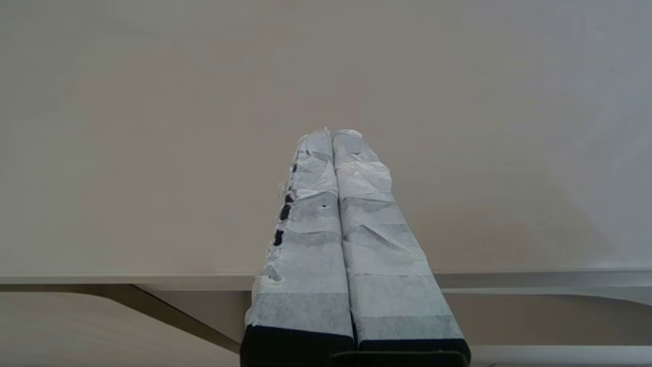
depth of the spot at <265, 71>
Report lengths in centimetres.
27.8 cm
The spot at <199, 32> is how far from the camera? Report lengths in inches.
11.7 in
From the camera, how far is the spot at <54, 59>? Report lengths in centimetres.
28.8 cm
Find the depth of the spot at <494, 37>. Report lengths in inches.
11.3 in
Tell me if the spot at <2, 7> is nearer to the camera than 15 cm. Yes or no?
no
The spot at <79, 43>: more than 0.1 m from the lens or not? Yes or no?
yes
